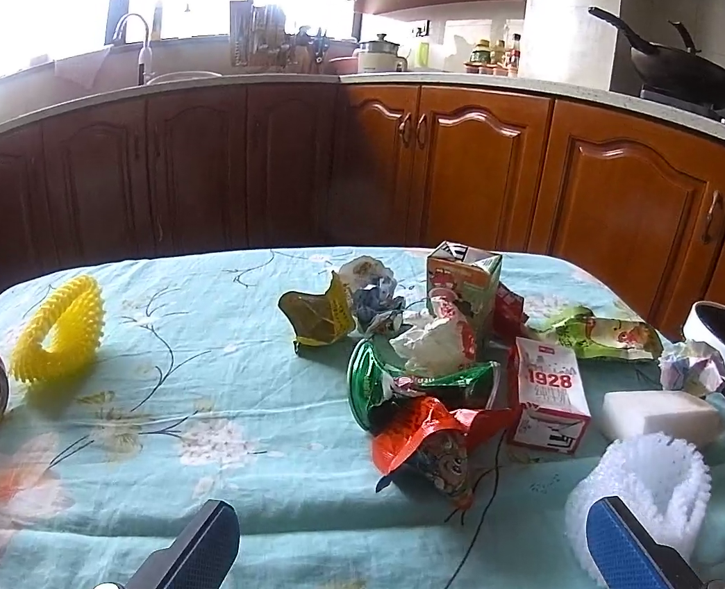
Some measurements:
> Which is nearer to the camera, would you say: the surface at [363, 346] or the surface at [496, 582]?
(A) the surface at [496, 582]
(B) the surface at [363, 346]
(A)
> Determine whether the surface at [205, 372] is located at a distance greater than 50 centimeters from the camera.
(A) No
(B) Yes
(A)
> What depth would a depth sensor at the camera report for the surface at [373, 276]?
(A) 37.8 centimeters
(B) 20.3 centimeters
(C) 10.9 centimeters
(A)
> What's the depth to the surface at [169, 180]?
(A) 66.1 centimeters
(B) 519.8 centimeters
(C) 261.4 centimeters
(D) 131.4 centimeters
(D)
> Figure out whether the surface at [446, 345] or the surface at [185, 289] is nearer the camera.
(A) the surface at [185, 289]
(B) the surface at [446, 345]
(B)
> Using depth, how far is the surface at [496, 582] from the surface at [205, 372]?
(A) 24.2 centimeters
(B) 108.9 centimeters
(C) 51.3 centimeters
(A)
